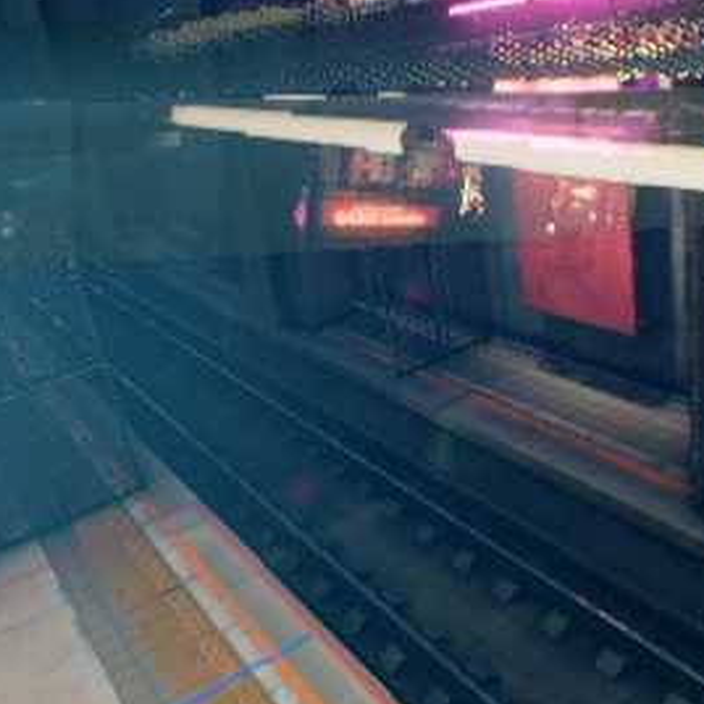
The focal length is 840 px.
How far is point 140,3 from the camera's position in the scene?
31039 millimetres

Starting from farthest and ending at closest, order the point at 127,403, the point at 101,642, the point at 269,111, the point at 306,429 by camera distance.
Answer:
the point at 127,403, the point at 306,429, the point at 101,642, the point at 269,111

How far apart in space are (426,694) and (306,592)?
3.09m

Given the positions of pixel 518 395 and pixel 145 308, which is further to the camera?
pixel 145 308

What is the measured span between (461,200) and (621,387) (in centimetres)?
512

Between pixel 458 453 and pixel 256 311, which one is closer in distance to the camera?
pixel 458 453

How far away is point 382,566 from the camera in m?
13.3

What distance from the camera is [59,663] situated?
10.7m

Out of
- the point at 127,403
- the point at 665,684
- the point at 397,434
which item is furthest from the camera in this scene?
the point at 127,403

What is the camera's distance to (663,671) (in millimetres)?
10108

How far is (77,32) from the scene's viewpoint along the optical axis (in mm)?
28877

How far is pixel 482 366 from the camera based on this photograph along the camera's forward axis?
54.7 feet

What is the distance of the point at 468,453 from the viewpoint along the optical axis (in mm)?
14836

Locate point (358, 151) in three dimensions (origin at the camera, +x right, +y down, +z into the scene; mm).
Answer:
(25, -661, 2817)

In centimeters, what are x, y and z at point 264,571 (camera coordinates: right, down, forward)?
(-122, 311, 1174)

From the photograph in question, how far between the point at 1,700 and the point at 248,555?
3632 mm

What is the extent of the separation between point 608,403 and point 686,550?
150 inches

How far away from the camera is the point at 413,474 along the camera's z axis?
52.9ft

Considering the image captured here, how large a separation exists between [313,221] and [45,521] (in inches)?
364

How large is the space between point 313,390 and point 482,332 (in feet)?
13.8

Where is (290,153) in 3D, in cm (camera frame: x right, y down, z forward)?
(-23, -75, 322)

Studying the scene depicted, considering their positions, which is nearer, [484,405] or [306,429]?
[484,405]

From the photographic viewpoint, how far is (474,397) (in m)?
15.5
